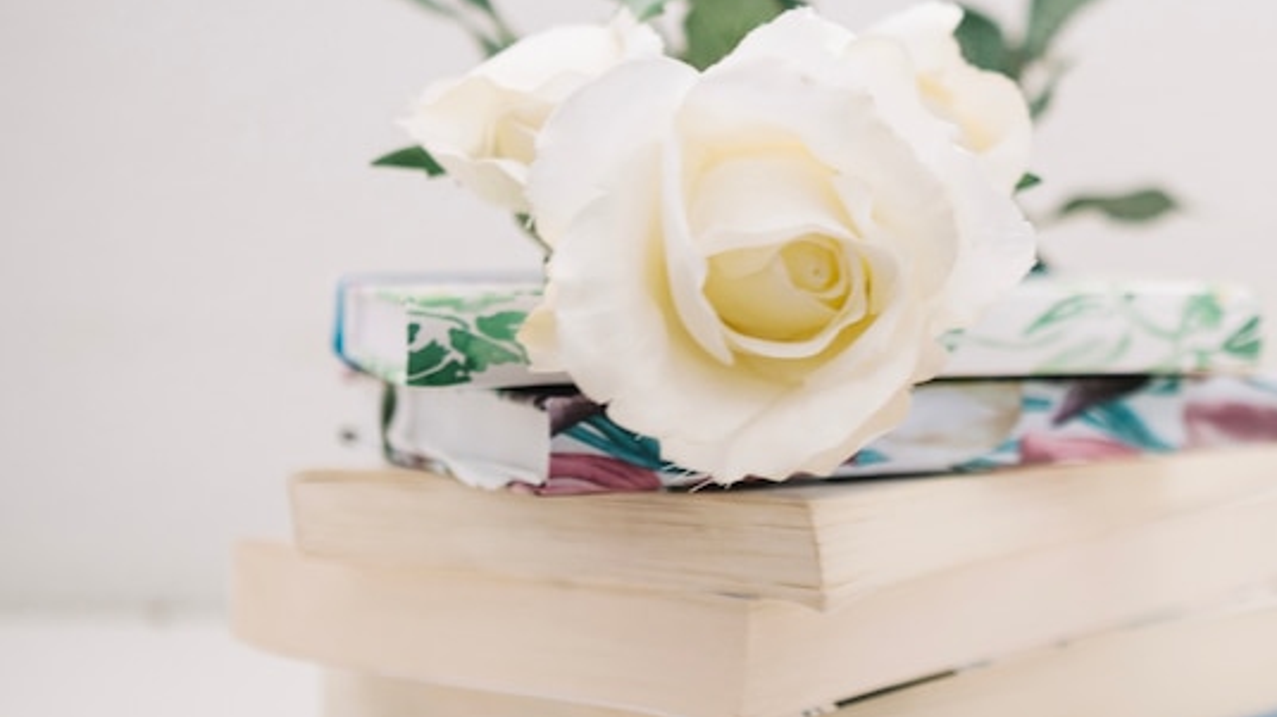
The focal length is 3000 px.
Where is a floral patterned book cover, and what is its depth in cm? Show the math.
Pixel: (992, 346)
Edge pixels: (334, 339), (1256, 332)
Size in the image = √((1256 − 334)² + (339 − 332)²) = 922 px
Actual size ≈ 18.6 cm
Distance = focal length × actual size ÷ size in the image = 3000 × 18.6 ÷ 922 = 60.5 cm
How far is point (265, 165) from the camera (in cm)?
87.4
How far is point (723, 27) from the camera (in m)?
0.582
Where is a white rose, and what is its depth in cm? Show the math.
Pixel: (763, 248)
Edge pixels: (525, 329), (1006, 196)
Size in the image = √((1006 − 525)² + (329 − 196)²) = 499 px
Actual size ≈ 8.7 cm
Distance = focal length × actual size ÷ size in the image = 3000 × 8.7 ÷ 499 = 52.3 cm
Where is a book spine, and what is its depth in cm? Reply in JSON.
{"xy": [920, 446], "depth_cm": 59.4}
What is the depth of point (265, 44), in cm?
87.6
